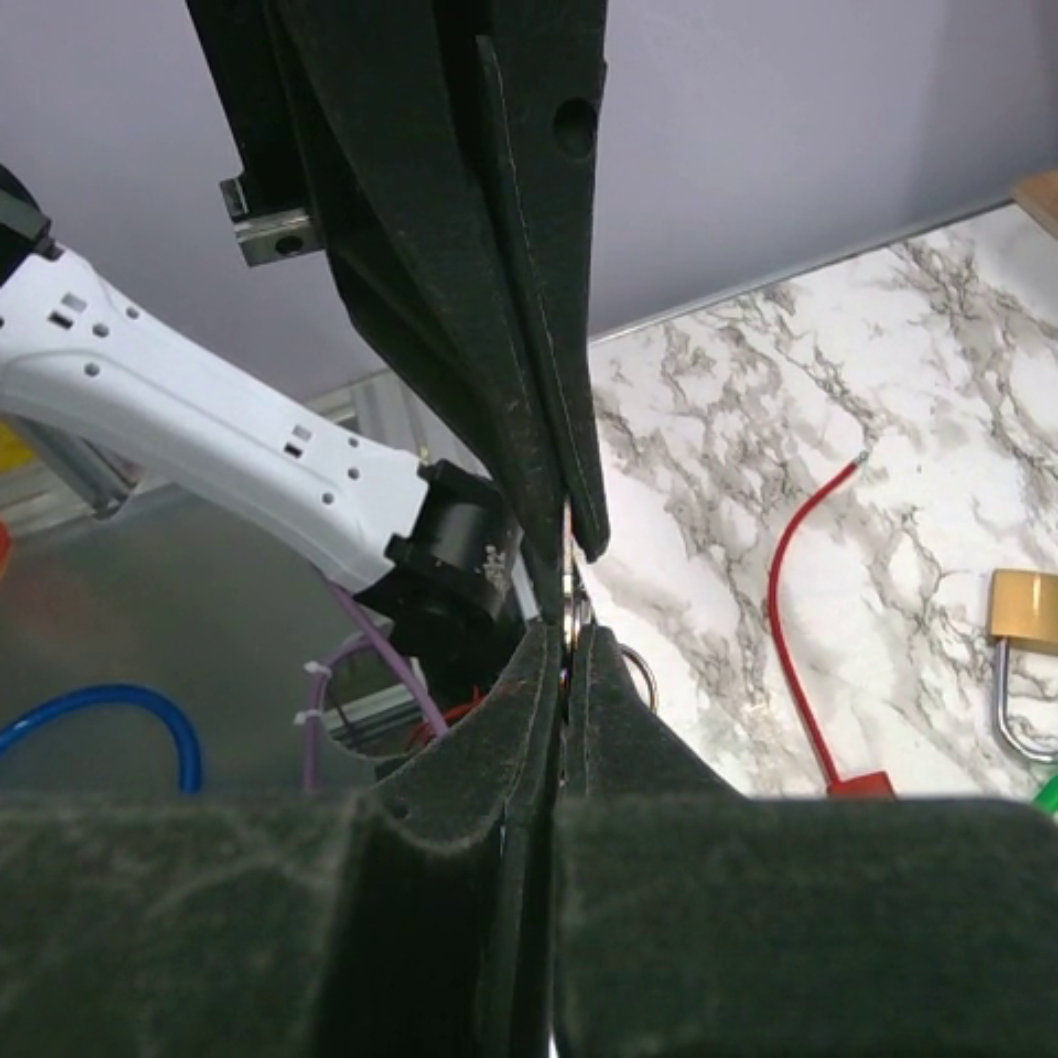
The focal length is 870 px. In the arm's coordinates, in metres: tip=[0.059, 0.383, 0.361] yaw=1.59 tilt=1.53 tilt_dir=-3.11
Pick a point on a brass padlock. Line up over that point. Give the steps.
Brass padlock: at (1041, 611)
Where the gripper would land: (713, 1001)
Gap right in the picture: about 0.203 m
Gap up in the picture: about 0.188 m
Picture right, in the arm's axes = (cos(yaw), sin(yaw)) = (cos(1.59), sin(1.59)) = (-0.019, 1.000)
Picture up, in the arm's axes = (-sin(yaw), cos(yaw)) = (-1.000, -0.019)
Move = gap right * picture right + gap up * picture up = 0.203 * (-0.019, 1.000) + 0.188 * (-1.000, -0.019) = (-0.192, 0.199) m
New position = tip + move = (0.059, 0.383) + (-0.192, 0.199) = (-0.133, 0.582) m
Length of the move = sqrt((-0.192)^2 + 0.199^2) = 0.277 m
Lined up before the move (within 0.02 m)? 0.277 >= 0.02, so no
